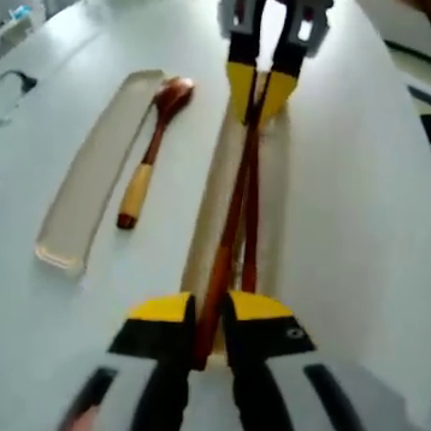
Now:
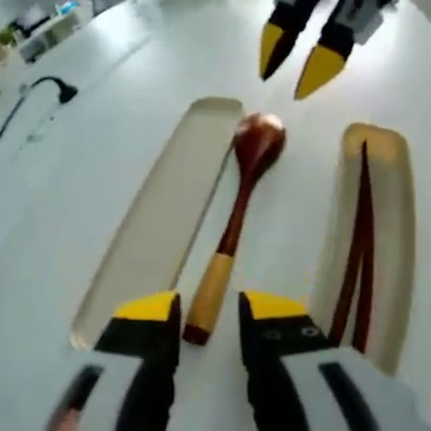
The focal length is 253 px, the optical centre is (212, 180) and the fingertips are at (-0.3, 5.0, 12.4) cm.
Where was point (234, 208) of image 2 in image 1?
[153, 137]
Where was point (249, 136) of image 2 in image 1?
[167, 94]
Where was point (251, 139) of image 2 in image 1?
[168, 95]
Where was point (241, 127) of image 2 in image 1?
[161, 87]
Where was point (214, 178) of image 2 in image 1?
[137, 126]
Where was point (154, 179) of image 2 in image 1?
[97, 132]
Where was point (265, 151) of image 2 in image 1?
[176, 100]
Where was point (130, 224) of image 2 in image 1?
[77, 167]
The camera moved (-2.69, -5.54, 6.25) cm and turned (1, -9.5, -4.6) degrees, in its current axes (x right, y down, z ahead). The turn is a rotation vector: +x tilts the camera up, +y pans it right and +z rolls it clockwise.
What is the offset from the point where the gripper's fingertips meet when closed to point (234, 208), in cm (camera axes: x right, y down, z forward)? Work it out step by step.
Same point in image 1: (153, 137)
Lens distortion: small
Without the rotation = (153, 137) rotated by (-1, 9.5, 4.6) degrees = (199, 140)
Shift in y = 140 - 208 = -68 px
Pixels from centre = 140 - 180 = -40 px
Depth = (focal length * move down - pixels from centre * move ahead) / shift = (253 * (-5.54) - (-40) * 6.25) / (-68) = (-1401.62 - (-250)) / (-68) = -1151.62 / (-68) = 16.9 cm
Right of the camera = (x - centre x) * depth / focal length = (234 - 212) * 16.9 / 253 = 1.5 cm
Down from the camera = (y - centre y) * depth / focal length = (208 - 180) * 16.9 / 253 = 1.9 cm
From the fingertips = (right, down, depth) - fingertips = (1.5, 1.9, 16.9) - (-0.3, 5.0, 12.4) = (1.8, -3.1, 4.5) cm
Between the fingers? no
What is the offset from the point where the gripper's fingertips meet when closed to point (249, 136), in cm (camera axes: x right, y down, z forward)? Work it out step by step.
Same point in image 1: (167, 94)
Lens distortion: too large to triangulate
Depth by eye ≈ 19.0 cm
Right of the camera = (x - centre x) * depth / focal length = (249 - 212) * 19.0 / 253 = 2.8 cm
Down from the camera = (y - centre y) * depth / focal length = (136 - 180) * 19.0 / 253 = -3.3 cm
From the fingertips = (right, down, depth) - fingertips = (2.8, -3.3, 19.0) - (-0.3, 5.0, 12.4) = (3.1, -8.3, 6.6) cm
Between the fingers? no
